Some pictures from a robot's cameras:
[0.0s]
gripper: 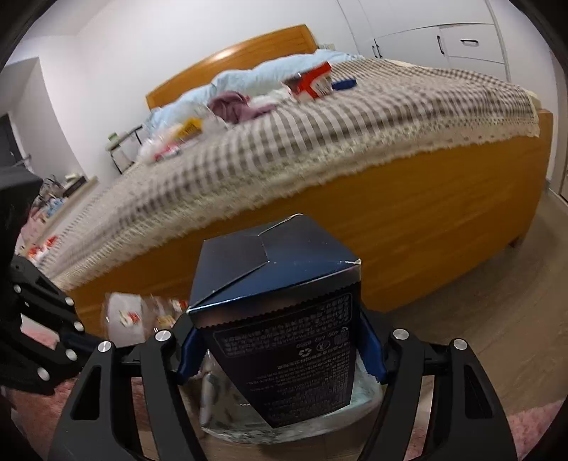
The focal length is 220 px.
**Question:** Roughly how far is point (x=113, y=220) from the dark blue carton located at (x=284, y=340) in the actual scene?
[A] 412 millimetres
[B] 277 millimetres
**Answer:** [B]

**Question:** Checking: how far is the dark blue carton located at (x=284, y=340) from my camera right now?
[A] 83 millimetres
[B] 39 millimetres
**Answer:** [A]

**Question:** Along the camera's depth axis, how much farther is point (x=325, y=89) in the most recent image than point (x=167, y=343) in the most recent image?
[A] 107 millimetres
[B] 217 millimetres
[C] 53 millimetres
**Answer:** [B]

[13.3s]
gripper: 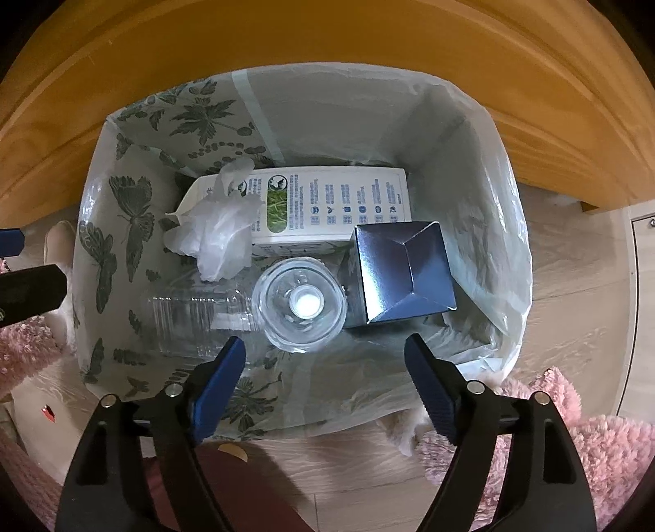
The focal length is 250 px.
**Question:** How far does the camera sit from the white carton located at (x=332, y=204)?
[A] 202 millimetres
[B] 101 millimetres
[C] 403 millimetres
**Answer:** [A]

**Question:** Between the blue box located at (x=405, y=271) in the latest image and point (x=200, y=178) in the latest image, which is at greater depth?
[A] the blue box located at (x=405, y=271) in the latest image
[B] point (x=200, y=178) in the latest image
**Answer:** [B]

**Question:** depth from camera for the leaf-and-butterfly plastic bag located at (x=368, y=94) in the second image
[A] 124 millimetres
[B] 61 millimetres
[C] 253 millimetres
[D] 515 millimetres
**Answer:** [A]

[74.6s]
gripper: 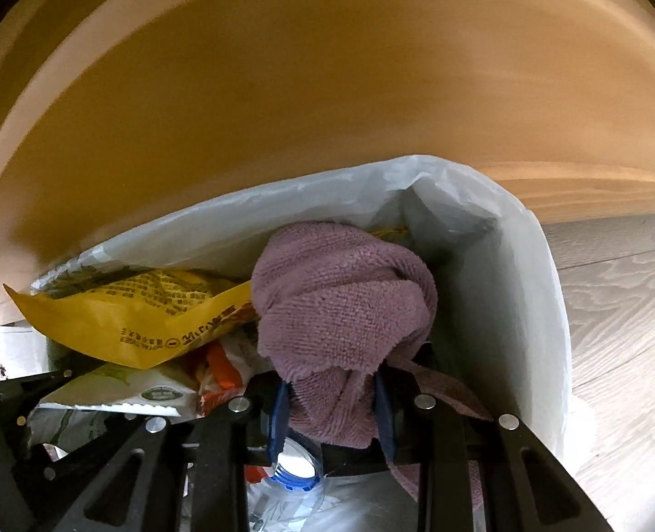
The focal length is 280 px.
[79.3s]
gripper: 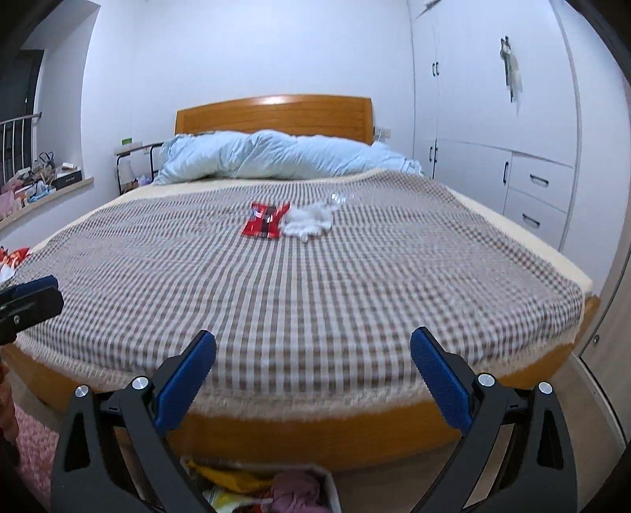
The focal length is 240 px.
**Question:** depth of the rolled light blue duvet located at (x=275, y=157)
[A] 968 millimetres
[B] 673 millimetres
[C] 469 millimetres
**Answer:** [A]

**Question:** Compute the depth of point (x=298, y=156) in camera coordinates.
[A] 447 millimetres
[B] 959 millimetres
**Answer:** [B]

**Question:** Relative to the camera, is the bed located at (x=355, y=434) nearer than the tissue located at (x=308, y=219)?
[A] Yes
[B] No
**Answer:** [A]

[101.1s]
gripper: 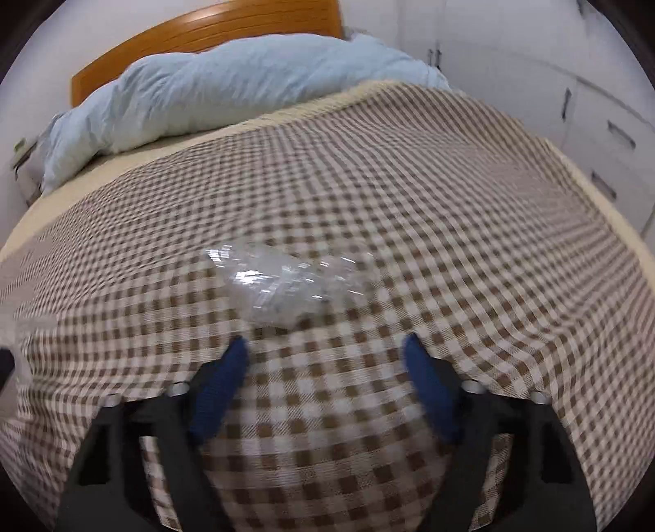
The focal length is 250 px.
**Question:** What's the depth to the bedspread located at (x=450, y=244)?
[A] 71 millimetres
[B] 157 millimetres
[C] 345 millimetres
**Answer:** [B]

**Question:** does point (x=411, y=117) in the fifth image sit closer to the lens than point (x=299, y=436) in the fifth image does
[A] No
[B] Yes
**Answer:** [A]

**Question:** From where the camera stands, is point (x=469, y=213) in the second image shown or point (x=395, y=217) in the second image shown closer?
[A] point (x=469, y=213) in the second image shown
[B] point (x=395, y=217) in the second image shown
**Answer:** [A]

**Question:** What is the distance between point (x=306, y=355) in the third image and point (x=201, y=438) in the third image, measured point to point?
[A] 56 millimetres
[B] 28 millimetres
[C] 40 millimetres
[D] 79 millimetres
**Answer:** [C]

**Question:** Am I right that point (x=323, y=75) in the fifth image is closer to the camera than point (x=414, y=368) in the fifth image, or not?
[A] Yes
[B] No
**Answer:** [B]

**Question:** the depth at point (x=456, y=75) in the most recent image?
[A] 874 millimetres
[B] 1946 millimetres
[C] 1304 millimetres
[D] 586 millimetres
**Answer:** [A]

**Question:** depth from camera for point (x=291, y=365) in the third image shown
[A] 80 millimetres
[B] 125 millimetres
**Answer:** [A]

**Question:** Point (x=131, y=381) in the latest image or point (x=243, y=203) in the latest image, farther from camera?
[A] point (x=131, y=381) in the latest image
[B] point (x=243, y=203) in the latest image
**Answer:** [B]

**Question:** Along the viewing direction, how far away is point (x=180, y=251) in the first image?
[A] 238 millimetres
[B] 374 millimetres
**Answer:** [A]

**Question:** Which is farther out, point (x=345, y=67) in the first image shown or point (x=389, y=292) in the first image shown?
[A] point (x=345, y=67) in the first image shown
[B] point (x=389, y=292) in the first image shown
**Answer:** [A]

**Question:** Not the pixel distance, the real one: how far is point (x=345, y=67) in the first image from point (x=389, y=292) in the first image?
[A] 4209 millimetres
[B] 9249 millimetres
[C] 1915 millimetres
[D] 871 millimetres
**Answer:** [D]

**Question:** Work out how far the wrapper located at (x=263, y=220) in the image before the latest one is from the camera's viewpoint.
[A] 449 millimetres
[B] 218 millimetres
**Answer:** [A]

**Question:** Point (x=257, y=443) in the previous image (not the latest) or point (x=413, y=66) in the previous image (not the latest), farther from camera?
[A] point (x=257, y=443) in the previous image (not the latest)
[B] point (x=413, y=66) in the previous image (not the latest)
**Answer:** [B]

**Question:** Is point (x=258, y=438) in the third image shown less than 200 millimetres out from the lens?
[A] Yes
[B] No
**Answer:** [A]

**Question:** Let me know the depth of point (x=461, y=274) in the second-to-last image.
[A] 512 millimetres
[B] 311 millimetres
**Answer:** [B]

